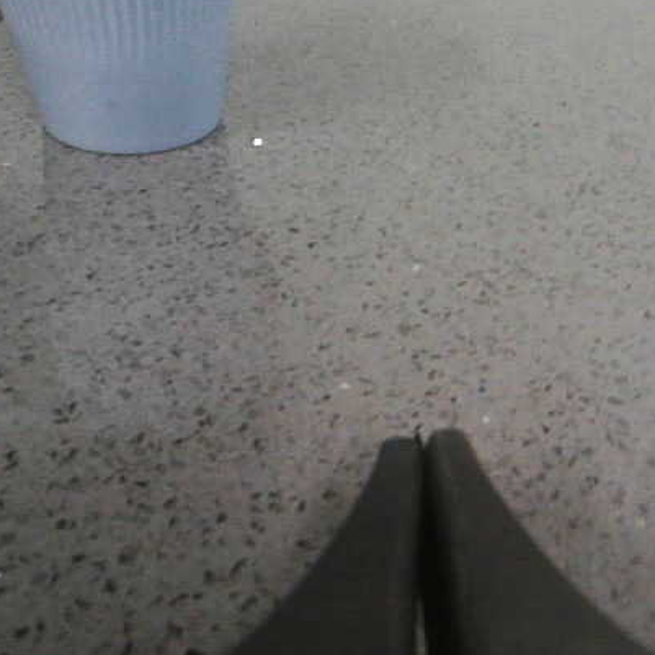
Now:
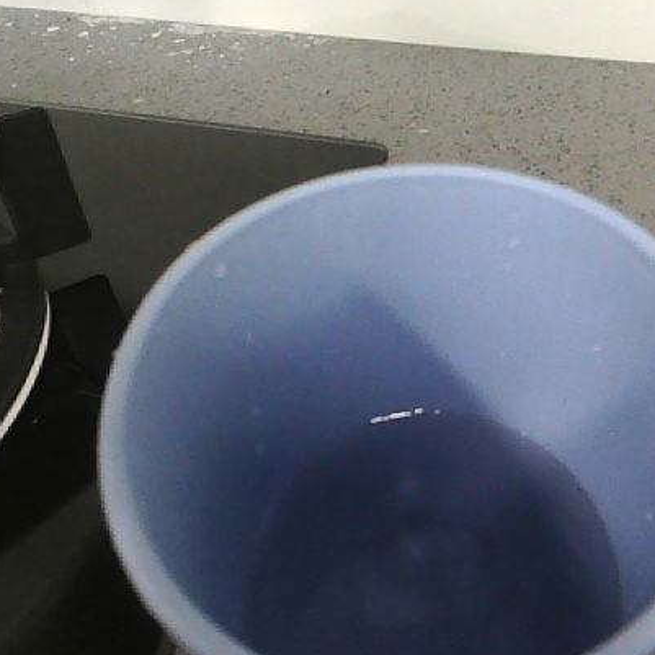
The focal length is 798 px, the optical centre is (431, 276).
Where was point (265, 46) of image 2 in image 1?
out of view
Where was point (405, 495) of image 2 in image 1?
out of view
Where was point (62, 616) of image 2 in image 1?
on the gripper
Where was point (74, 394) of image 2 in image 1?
out of view
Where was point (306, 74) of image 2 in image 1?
out of view
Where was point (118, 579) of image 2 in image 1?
on the gripper
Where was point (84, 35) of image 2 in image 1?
out of view
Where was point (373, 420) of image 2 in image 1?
out of view
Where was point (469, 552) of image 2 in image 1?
out of view
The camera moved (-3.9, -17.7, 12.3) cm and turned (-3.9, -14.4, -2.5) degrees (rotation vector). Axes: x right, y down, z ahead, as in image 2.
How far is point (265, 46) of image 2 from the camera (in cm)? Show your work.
In image 1: out of view, so can't triangulate
Estimated depth ~ 40.1 cm
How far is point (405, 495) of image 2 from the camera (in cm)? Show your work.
In image 1: out of view, so can't triangulate
Estimated depth ~ 12.9 cm
